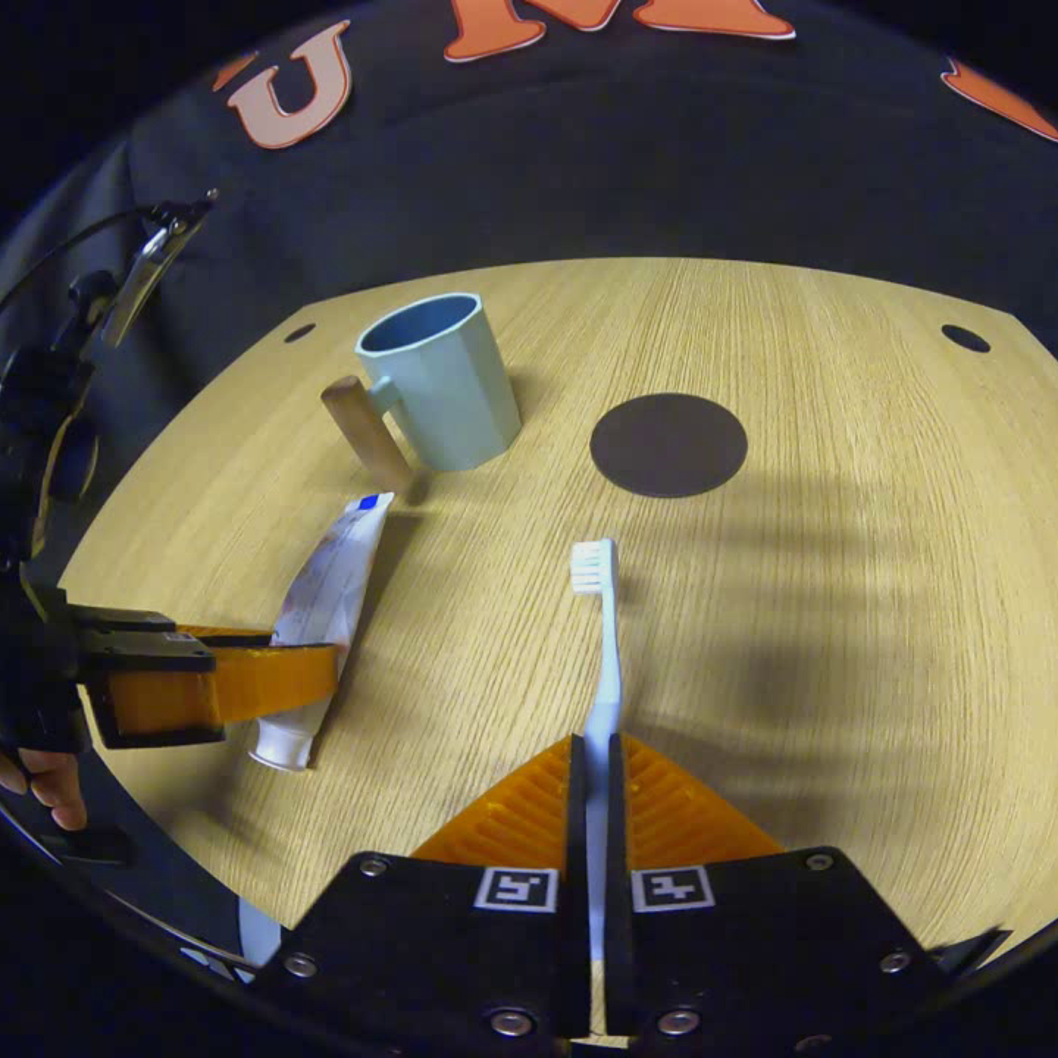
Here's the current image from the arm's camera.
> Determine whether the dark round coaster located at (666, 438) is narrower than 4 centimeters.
No.
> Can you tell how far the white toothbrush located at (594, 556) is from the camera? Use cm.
17.9 centimeters.
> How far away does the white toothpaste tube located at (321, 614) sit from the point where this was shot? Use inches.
7.4 inches.
